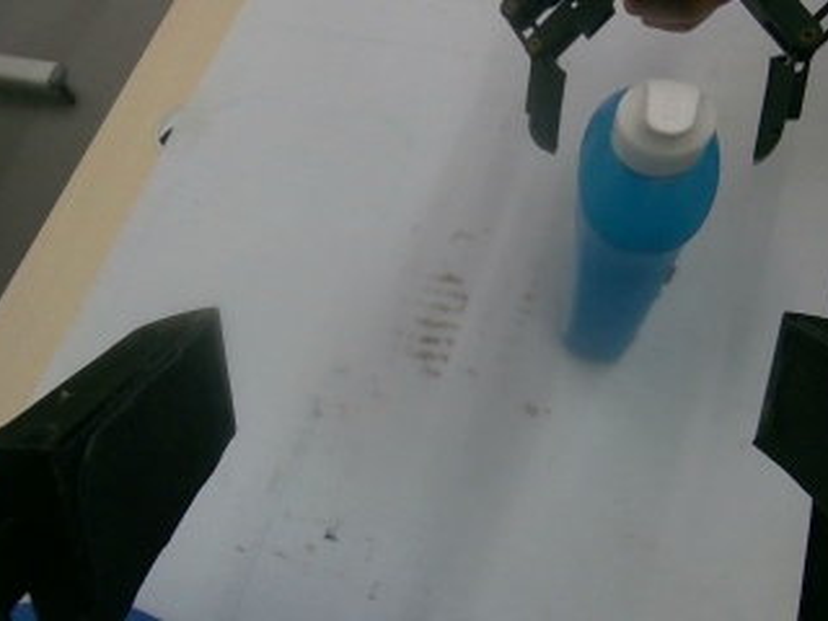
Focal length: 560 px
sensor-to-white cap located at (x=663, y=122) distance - 179mm
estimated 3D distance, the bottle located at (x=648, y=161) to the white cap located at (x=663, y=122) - 15mm
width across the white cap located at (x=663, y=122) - 32mm
